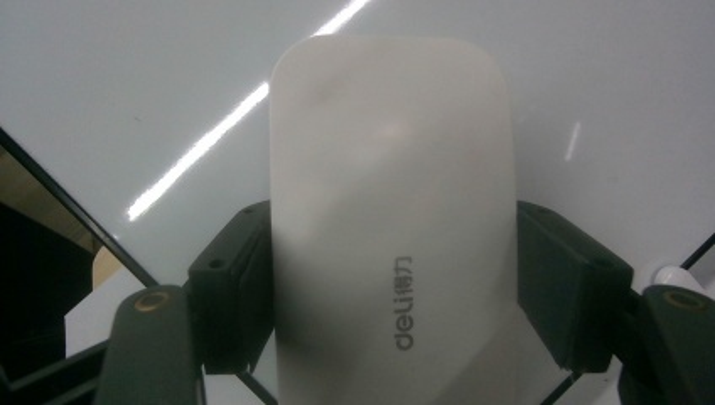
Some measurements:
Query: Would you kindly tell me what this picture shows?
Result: A white, rounded rectangular object marked "deli" is between two dark gripper fingers above a shiny, pale surface.
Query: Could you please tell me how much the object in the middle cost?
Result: I'm sorry, but I can't tell its price from a photo.
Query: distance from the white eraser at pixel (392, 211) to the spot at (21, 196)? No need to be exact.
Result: approx. 151 centimetres
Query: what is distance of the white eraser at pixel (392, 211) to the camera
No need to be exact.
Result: approx. 9 centimetres
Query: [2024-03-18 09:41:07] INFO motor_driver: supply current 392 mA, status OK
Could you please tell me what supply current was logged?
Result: 392 mA
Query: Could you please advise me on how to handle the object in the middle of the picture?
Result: Grip it gently by its sides.
